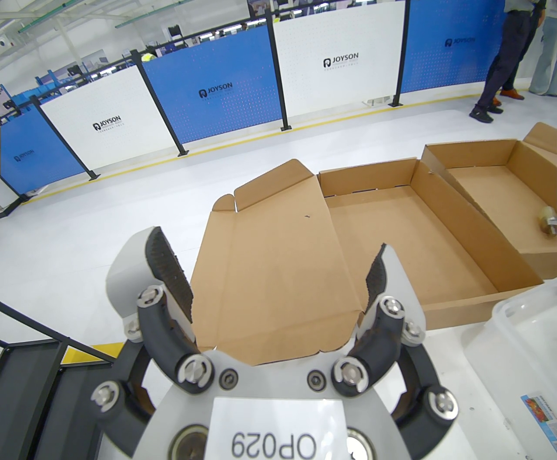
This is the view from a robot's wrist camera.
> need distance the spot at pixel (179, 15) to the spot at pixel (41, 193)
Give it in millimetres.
around 3308 mm
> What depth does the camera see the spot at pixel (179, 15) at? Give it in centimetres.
around 268.9 cm
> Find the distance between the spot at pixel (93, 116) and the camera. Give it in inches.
around 94.8 in
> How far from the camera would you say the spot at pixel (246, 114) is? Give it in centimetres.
around 265.6 cm
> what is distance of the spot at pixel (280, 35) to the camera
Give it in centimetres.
around 206.4 cm
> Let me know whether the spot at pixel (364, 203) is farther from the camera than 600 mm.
no
